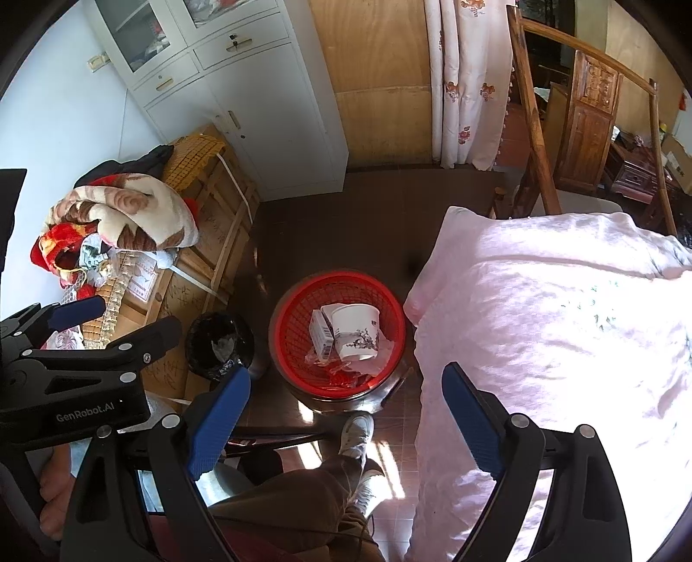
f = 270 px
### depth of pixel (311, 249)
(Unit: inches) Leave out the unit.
48.7

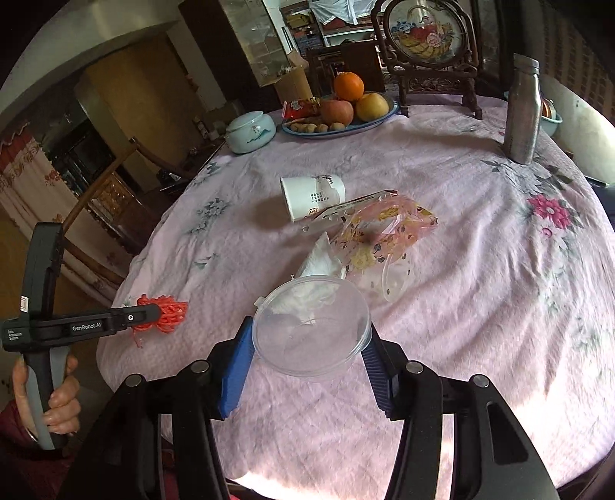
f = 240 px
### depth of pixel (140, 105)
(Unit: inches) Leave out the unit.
50.4

